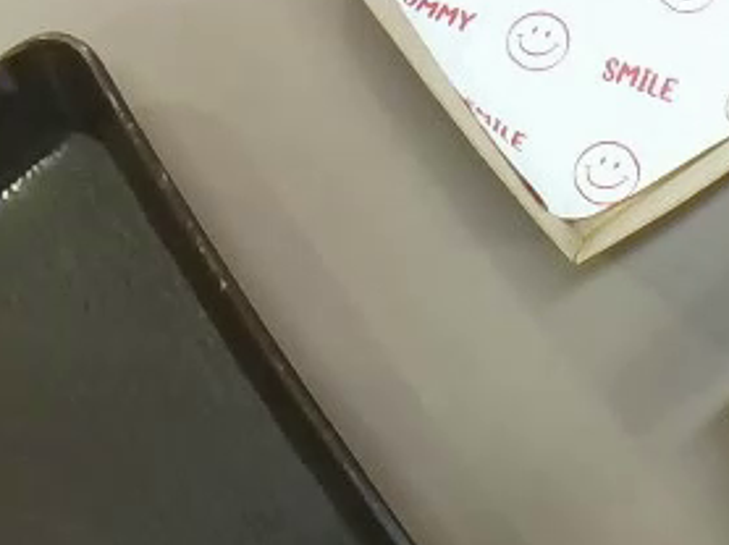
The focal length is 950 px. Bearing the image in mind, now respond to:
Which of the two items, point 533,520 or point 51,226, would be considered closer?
point 533,520

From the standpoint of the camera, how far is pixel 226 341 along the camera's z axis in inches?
10.42

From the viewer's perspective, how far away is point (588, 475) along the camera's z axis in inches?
9.40

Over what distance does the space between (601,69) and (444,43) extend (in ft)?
0.15

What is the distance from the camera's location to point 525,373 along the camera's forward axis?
247 mm

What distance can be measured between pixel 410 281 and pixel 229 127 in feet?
0.24

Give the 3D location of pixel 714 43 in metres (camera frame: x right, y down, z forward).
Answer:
(0.096, -0.064, 0.246)

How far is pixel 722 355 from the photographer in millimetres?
235

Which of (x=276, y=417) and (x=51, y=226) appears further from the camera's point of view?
(x=51, y=226)

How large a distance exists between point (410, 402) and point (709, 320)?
3.25 inches

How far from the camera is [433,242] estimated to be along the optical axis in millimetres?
259

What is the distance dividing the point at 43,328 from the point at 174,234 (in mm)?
53

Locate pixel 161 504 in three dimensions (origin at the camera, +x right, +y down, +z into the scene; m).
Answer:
(-0.059, 0.065, 0.262)

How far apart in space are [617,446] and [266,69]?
14.9cm

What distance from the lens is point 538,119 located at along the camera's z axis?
0.838ft

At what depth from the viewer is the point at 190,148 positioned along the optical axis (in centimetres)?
28.2

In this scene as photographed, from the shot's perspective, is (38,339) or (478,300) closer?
(478,300)

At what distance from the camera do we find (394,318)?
0.847ft

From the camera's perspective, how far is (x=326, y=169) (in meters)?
0.27

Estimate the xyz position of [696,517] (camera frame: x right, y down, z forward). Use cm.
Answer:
(8.5, 6.4, 23.0)

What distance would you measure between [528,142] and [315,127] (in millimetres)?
62
